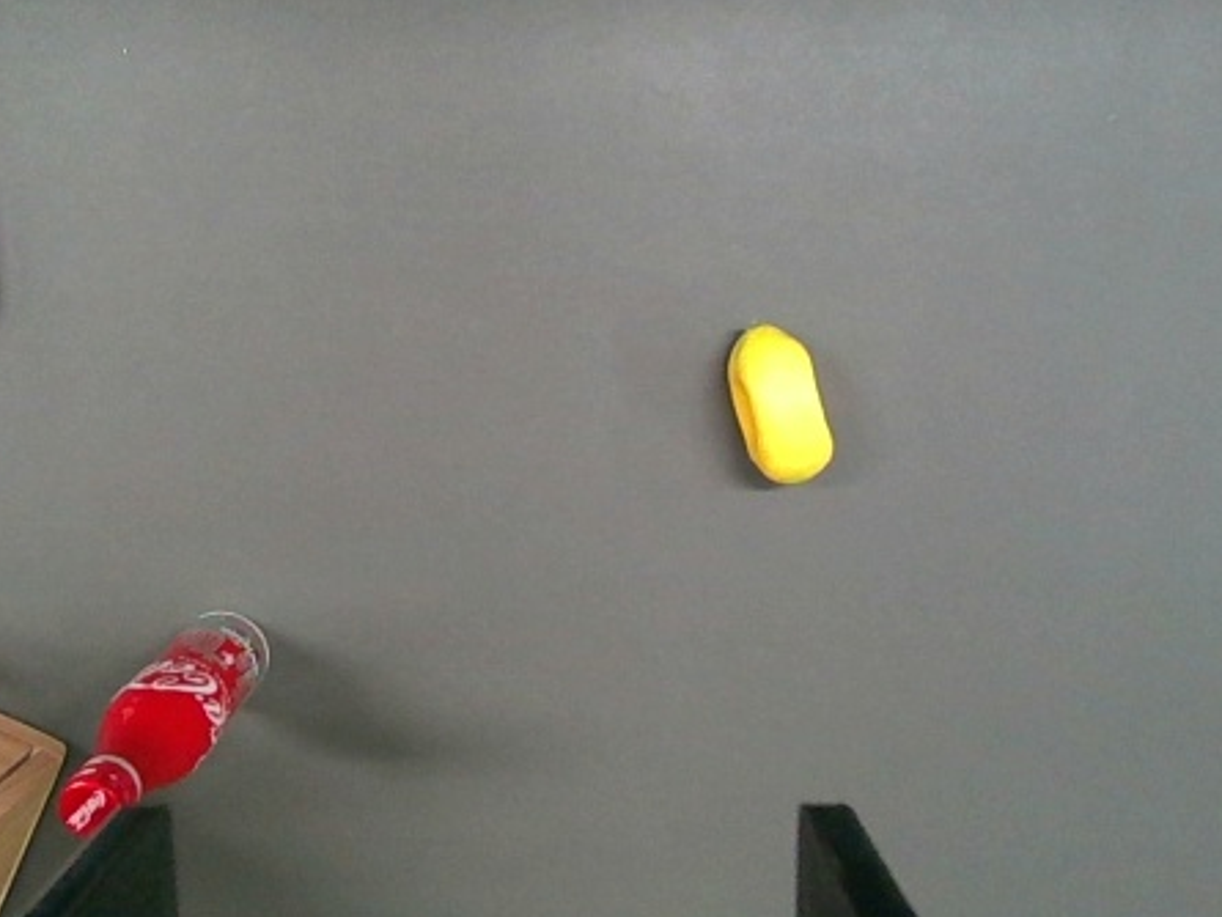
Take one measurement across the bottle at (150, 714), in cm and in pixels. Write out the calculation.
Actual span ≈ 5.1 cm
Edges: (124, 688), (198, 762)
Apparent span = √((198 - 124)² + (762 - 688)²) = 105 px
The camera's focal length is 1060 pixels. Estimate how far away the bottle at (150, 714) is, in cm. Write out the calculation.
Depth = focal length · actual span / apparent span = 1060 · 5.1 / 105 = 51.5 cm
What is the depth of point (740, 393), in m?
0.56
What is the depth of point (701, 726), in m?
0.63
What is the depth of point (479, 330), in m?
0.59
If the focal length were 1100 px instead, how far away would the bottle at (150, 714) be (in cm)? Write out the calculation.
Depth = focal length · actual span / apparent span = 1100 · 5.1 / 105 = 53.4 cm
